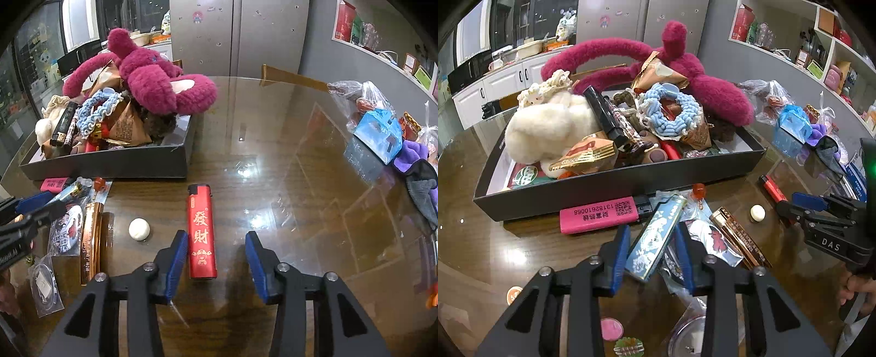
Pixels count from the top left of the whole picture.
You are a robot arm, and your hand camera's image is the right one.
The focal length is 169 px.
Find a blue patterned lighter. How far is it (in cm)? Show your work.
Pixel: (657, 237)
Endpoints: (644, 229), (667, 242)
Apparent size = √((667 - 644)² + (242 - 229)²) = 26 px
Actual size ≈ 1.9 cm
Depth = focal length · actual size / apparent size = 169 · 1.9 / 26 = 12.3 cm
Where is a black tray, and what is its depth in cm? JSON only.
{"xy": [613, 190], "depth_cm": 13.2}
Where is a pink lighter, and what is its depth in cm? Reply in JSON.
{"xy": [599, 216], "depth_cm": 12.9}
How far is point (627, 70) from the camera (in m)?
0.195
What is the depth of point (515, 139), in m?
0.108
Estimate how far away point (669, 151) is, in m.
0.153
